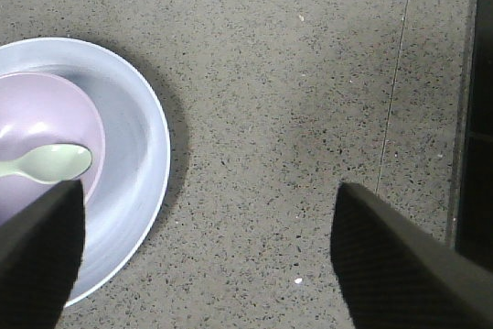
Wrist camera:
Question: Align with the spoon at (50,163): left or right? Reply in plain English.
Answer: For the spoon at (50,163), it's left.

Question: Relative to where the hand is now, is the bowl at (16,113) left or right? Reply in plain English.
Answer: Hmm, left.

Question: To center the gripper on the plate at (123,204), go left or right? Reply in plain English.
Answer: Confirmed: left.

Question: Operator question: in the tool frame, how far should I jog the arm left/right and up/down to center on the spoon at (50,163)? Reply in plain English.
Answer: The gripper should go 12.7 cm left and 10.5 cm down.

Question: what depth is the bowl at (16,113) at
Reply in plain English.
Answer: 38.0 cm, roughly.

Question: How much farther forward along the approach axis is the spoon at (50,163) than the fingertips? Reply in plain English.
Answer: 22.0 cm in the pointing direction.

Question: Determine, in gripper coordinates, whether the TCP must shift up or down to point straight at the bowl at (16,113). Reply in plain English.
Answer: To aim directly at the bowl at (16,113), the end effector must shift, in its own frame, down.

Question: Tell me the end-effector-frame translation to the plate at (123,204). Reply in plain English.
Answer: Measured from the fingertips in the gripper frame, the plate at (123,204) lies 6.9 cm left, 13.5 cm down and 20.6 cm forward.

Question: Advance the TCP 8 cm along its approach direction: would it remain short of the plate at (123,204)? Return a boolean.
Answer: True

